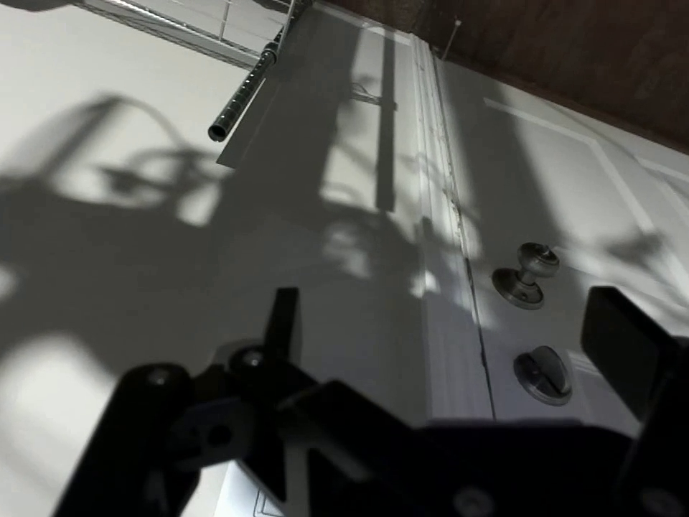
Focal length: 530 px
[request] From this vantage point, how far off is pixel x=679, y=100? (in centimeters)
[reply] 140.4 cm.
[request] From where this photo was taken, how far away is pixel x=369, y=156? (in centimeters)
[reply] 80.1 cm.
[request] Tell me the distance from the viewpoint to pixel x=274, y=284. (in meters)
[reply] 0.514 m.
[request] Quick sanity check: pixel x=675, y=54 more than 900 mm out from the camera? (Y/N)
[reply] Y.
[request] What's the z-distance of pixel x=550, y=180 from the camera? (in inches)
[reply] 38.2 in.
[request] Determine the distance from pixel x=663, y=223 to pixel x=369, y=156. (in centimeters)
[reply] 59.7 cm.
